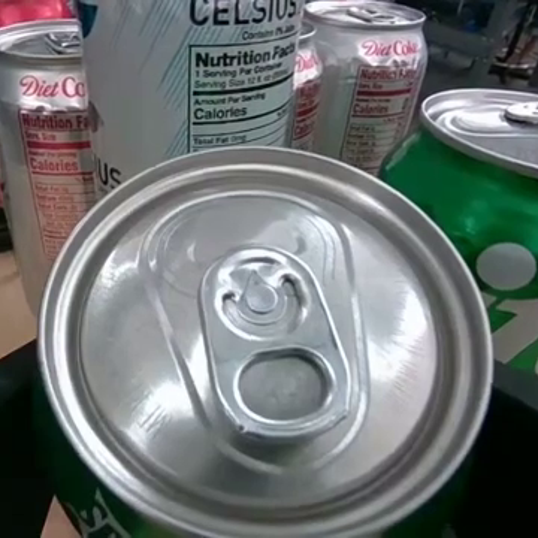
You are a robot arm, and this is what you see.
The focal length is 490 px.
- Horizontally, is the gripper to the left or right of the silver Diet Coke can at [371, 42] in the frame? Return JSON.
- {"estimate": "left"}
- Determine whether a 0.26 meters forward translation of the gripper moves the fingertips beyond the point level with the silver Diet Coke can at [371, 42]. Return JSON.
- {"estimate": true}
